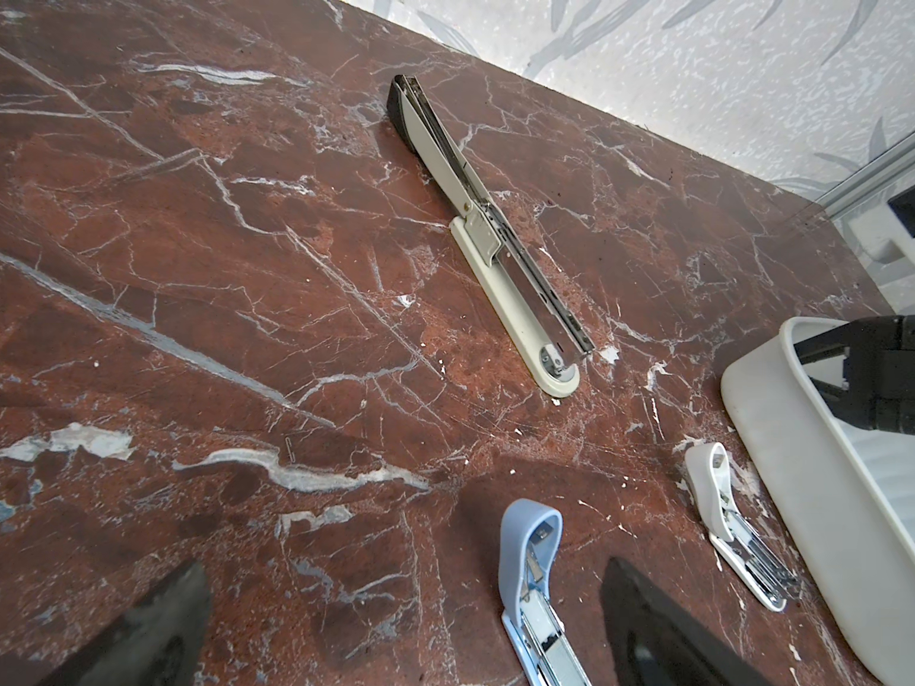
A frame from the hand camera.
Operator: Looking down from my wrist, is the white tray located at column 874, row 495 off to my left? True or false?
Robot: False
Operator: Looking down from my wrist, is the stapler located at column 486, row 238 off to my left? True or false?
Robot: False
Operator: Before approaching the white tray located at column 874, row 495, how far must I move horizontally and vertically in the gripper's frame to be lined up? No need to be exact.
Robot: 12 inches right and 4 inches down
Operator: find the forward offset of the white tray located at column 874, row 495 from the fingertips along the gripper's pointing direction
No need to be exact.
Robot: ~5 inches
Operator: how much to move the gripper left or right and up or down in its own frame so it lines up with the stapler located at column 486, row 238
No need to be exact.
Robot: 3 inches right and 1 inch up
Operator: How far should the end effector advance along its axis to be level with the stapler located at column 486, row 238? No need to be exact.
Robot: ~10 inches
